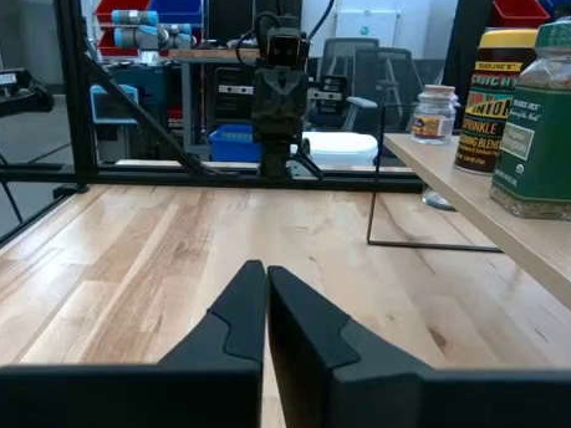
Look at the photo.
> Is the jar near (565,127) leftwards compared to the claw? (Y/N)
N
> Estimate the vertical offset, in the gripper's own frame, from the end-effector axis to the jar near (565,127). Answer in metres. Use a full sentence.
In the eye-in-hand camera, the up/down gap between the gripper's aim and the jar near (565,127) is 0.023 meters up.
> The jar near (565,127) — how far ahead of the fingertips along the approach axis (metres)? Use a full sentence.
The approach depth from the fingertips to the jar near (565,127) is about 0.124 meters.
